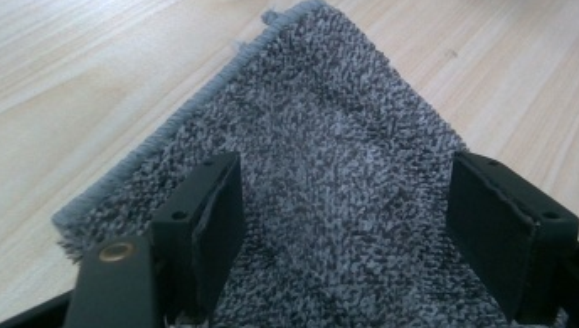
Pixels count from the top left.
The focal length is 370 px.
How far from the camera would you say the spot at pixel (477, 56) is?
17 cm
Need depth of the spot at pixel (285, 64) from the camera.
13 cm
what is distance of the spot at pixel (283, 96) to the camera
13 cm
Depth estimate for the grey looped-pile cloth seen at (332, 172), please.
10 cm
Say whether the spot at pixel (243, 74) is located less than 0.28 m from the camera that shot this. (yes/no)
Yes
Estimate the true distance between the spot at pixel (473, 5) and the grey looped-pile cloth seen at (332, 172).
15 cm
